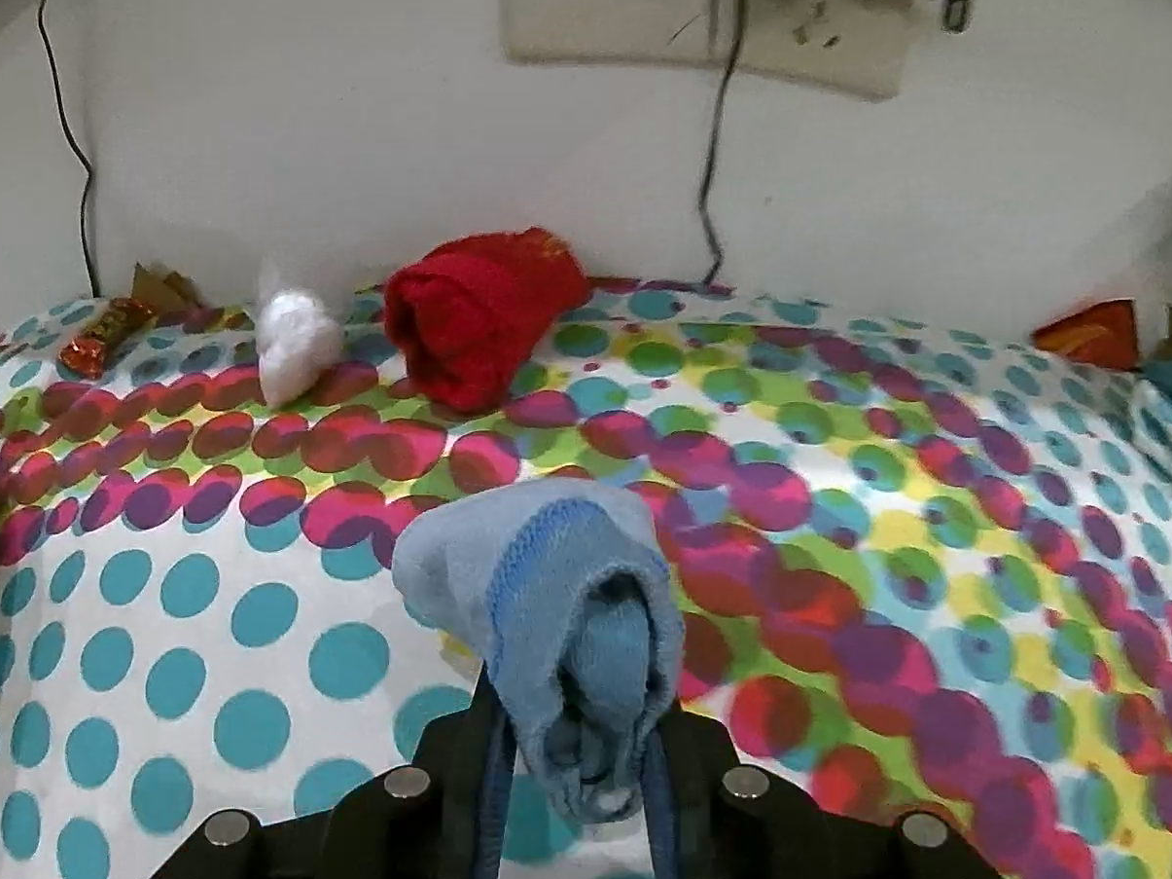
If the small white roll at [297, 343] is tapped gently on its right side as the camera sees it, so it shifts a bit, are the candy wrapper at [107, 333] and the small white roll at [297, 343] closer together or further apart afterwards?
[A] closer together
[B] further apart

[A] closer together

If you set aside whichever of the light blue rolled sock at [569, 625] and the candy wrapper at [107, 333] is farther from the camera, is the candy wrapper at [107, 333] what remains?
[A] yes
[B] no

[B] no

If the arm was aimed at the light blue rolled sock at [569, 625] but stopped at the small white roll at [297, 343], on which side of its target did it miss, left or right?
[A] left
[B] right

[A] left

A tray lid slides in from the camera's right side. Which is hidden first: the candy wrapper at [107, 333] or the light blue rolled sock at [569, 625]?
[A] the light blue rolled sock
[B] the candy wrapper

[A] the light blue rolled sock

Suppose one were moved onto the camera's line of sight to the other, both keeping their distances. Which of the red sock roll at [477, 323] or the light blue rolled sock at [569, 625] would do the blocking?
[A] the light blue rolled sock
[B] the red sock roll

[A] the light blue rolled sock

